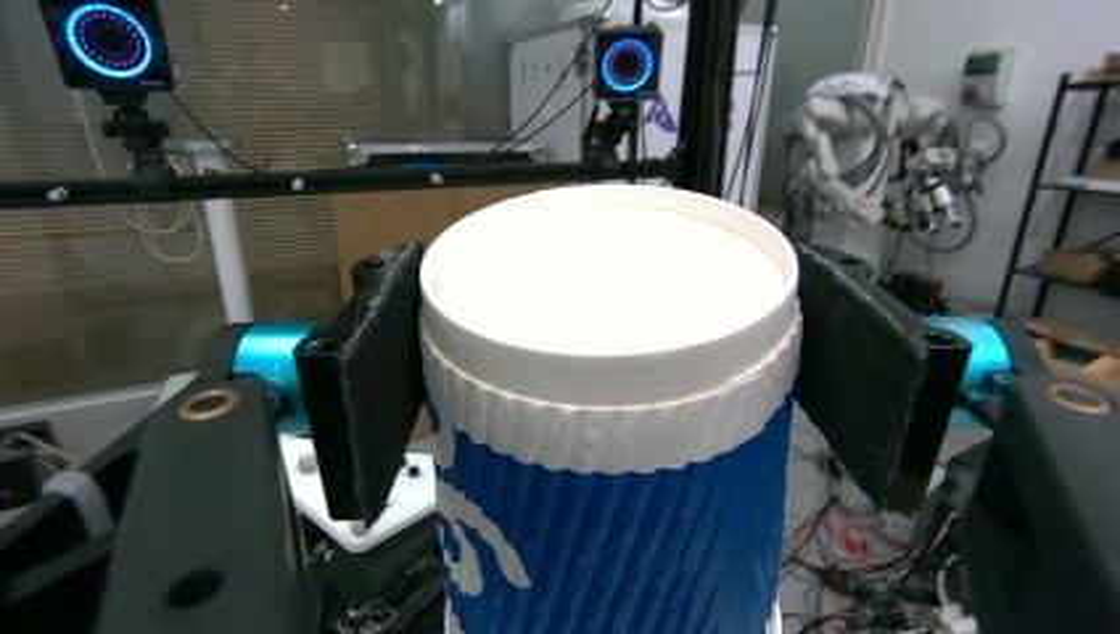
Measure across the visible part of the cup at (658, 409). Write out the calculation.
Physical size ≈ 5.7 cm
Endpoints: (431, 409), (791, 409)
Apparent size = 791 − 431 = 360 px
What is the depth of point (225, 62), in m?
1.815
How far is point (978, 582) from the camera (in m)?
0.072
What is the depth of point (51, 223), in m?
1.957
